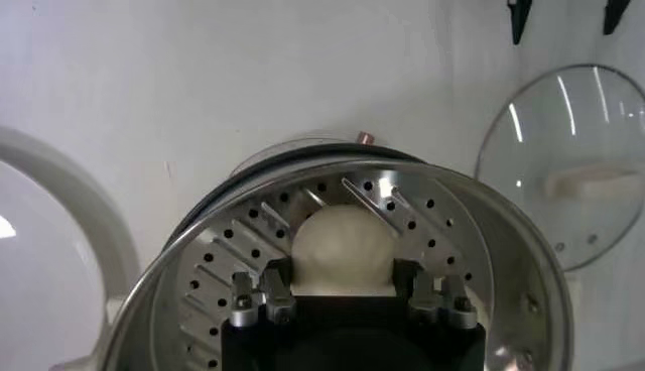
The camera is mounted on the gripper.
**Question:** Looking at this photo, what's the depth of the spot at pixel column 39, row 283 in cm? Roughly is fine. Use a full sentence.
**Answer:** The depth of the spot at pixel column 39, row 283 is 35 centimetres.

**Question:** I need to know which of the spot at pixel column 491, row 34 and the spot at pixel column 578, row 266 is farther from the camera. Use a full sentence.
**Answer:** Between the spot at pixel column 491, row 34 and the spot at pixel column 578, row 266, the greater distance from the camera belongs to the spot at pixel column 578, row 266.

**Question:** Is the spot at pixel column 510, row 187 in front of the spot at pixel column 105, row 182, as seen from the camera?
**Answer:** no

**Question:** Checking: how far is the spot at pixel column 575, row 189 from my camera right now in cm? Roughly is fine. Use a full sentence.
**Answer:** Along the camera's viewing axis, the spot at pixel column 575, row 189 is 41 centimetres out.

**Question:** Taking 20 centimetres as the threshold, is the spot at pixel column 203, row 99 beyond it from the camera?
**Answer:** yes

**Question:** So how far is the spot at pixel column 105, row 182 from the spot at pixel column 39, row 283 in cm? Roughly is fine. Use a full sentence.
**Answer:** Taking depth into account, the spot at pixel column 105, row 182 and the spot at pixel column 39, row 283 are 13 centimetres apart.

